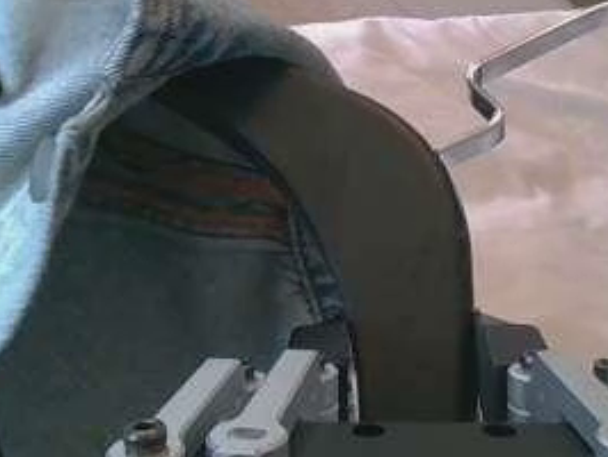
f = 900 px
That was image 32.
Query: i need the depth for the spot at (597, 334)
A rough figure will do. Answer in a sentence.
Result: The spot at (597, 334) sits about 0.58 m away.
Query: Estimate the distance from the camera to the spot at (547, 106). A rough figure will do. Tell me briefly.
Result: Approximately 0.82 m.
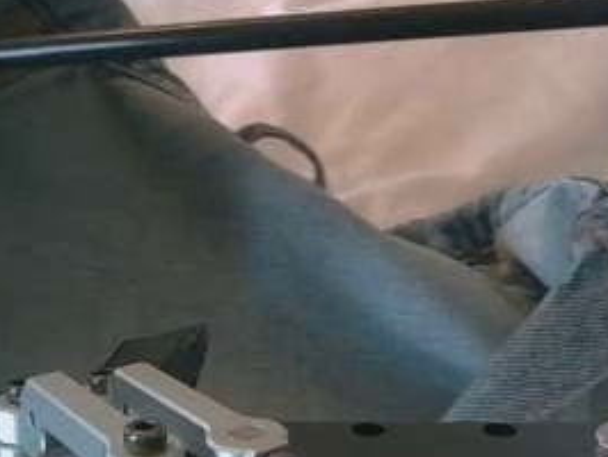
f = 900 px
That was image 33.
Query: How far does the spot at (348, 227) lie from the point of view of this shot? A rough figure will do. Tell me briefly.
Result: Looks like 0.30 m.
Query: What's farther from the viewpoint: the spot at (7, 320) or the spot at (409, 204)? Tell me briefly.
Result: The spot at (409, 204).
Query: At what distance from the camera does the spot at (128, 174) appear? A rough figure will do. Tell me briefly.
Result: About 0.31 m from the camera.
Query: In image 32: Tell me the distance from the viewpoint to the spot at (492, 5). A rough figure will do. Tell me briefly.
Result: Looks like 1.38 m.
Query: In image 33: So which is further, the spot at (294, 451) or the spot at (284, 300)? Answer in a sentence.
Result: The spot at (284, 300), it's more distant.
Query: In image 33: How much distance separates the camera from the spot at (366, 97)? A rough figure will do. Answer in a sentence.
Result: I'd say 0.51 m.
